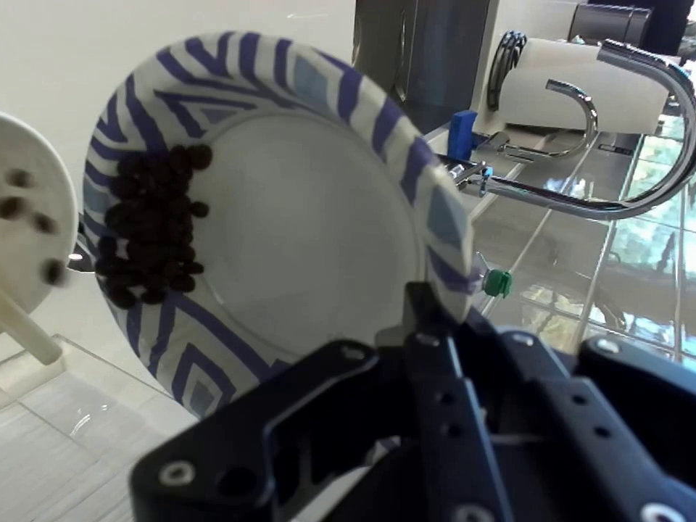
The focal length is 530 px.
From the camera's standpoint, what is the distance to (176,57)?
15.0 cm

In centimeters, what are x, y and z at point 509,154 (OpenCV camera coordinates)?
(30.7, -20.3, 102.4)

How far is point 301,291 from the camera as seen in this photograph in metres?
0.205

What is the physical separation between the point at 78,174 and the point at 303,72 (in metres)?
0.257

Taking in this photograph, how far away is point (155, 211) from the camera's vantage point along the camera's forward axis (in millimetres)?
196

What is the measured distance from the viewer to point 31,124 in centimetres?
30.2

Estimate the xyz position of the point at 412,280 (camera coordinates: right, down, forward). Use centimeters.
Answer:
(2.2, 0.7, 18.1)

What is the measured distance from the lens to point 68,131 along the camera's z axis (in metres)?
0.322

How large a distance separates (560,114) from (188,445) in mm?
1084

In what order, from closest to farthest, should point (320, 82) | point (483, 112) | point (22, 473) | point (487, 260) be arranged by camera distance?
point (320, 82), point (22, 473), point (487, 260), point (483, 112)

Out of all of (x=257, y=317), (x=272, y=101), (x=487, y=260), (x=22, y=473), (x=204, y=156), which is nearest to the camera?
(x=272, y=101)

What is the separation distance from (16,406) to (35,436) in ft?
0.102

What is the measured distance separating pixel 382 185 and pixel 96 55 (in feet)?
0.803

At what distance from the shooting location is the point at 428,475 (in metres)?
0.077

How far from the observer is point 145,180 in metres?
0.190

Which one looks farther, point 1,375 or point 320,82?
point 1,375

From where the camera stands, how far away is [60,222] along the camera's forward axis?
0.219 meters

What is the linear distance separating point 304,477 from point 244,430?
19mm

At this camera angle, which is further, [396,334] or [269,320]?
[269,320]

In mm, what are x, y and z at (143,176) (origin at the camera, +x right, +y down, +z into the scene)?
(-73, -30, 190)

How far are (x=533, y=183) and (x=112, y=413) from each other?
87.6 cm

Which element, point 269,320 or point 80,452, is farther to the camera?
point 80,452

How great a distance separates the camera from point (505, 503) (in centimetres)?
7.3
